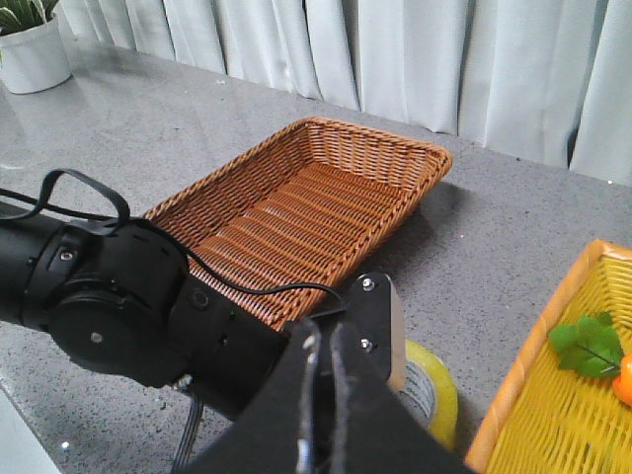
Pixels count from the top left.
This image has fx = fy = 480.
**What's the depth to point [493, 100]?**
About 62.3 centimetres

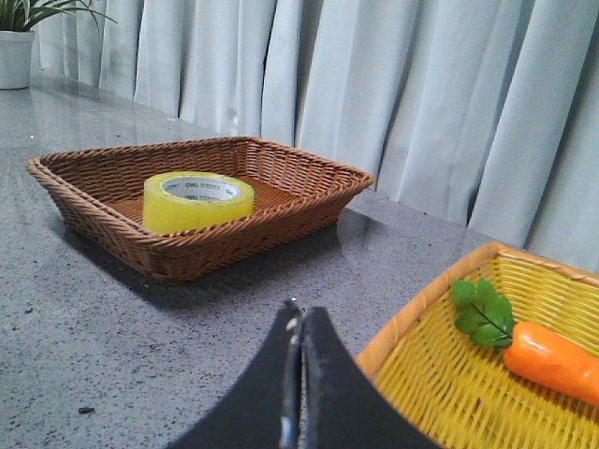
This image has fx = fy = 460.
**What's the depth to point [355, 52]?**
About 70.6 centimetres

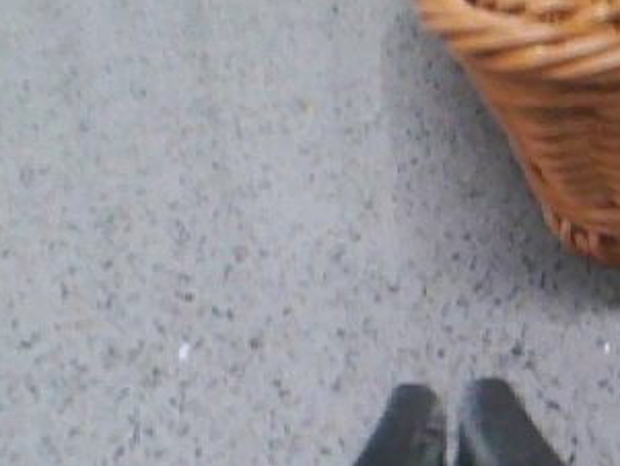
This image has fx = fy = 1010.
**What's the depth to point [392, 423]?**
About 9.9 centimetres

